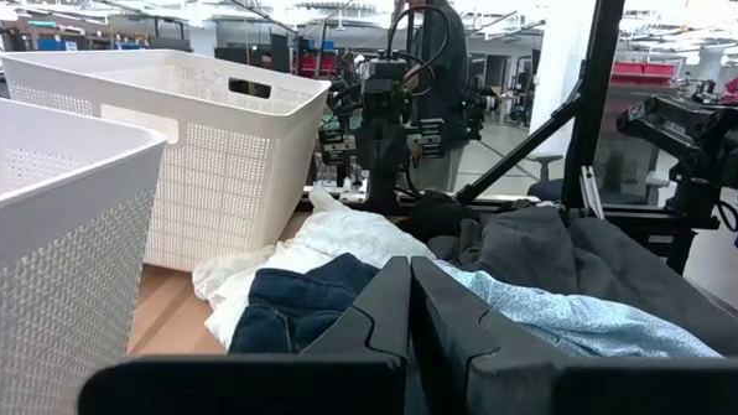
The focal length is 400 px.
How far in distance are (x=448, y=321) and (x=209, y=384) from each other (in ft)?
0.150

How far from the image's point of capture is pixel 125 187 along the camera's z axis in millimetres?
212

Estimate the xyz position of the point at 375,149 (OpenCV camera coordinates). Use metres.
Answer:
(0.010, -0.083, 0.570)

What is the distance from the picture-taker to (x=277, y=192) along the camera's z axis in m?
0.483

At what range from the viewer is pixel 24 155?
0.251 meters

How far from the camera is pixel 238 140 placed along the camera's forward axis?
1.332ft

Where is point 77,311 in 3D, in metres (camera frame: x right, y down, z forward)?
(-0.152, 0.054, 0.210)

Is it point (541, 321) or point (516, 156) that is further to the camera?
point (516, 156)

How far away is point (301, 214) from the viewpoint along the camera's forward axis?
0.732m

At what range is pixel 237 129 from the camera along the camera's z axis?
0.400m

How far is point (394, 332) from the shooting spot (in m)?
0.065

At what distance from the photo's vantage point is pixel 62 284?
0.618 ft

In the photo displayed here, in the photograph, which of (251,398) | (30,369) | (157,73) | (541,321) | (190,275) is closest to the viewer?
(251,398)

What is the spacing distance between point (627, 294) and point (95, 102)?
57.6 cm

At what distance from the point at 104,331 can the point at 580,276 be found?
17.82 inches

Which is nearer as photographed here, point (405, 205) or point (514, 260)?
point (514, 260)

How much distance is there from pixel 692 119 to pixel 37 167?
97.7 centimetres

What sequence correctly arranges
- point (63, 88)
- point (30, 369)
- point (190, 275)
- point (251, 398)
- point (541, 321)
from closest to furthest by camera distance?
point (251, 398)
point (30, 369)
point (541, 321)
point (63, 88)
point (190, 275)

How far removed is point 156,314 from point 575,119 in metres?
0.722

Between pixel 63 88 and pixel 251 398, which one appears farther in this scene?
pixel 63 88

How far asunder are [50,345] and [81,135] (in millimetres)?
121

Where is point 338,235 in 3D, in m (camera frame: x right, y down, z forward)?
(-0.032, 0.030, 0.430)

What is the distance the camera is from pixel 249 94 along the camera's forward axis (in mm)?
743
